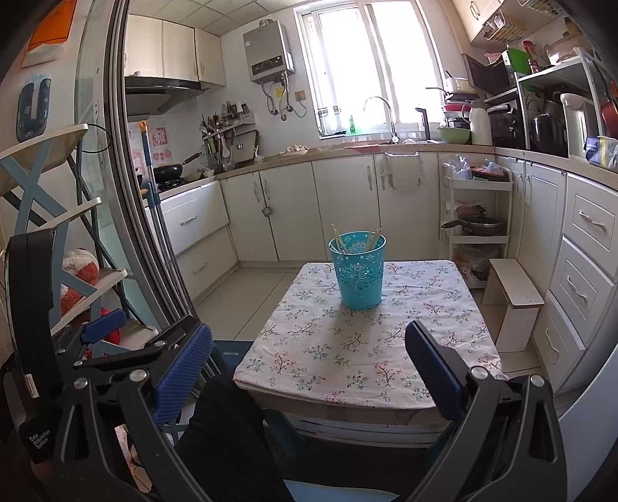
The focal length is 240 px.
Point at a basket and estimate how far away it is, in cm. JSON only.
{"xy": [359, 270], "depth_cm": 49.5}
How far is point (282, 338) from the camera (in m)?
0.50
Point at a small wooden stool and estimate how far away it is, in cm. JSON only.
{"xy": [509, 286], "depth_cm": 69.8}
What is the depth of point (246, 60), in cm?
152.8
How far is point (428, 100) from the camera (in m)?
1.37
